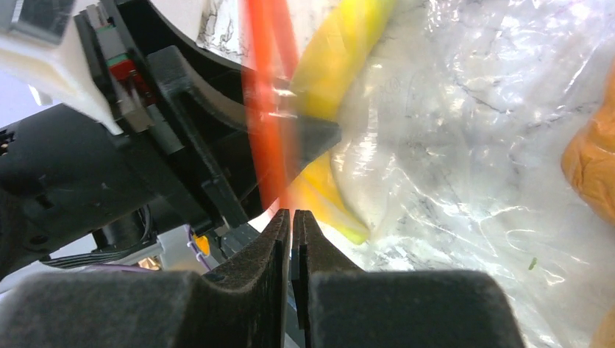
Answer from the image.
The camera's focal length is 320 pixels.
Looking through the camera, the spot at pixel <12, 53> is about 0.078 metres away.
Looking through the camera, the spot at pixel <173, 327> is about 0.030 metres away.
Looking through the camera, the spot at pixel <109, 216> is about 0.140 metres away.
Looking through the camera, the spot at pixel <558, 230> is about 0.139 metres away.
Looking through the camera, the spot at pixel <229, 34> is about 0.285 metres away.
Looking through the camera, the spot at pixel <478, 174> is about 0.159 metres away.
